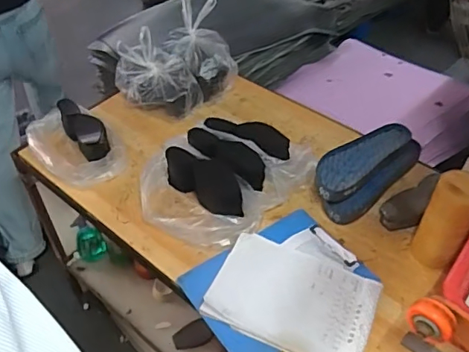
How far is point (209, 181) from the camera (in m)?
1.05
